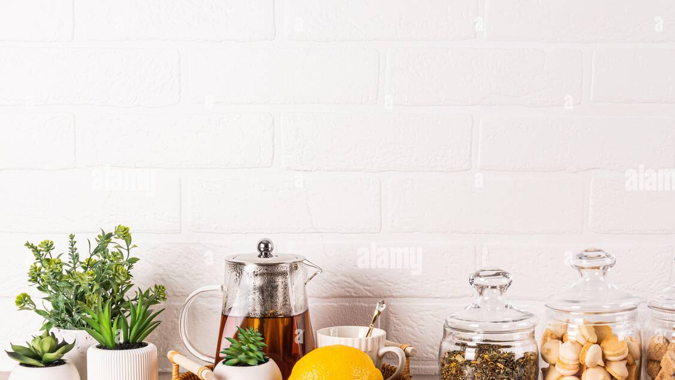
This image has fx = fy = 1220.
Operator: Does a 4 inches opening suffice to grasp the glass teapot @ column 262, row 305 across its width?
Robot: No.
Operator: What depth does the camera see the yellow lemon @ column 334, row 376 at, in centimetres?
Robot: Looks like 120.0 centimetres.
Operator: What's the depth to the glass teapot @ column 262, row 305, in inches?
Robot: About 49.7 inches.
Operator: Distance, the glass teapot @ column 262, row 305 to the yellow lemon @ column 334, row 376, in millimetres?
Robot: Close to 120 millimetres.
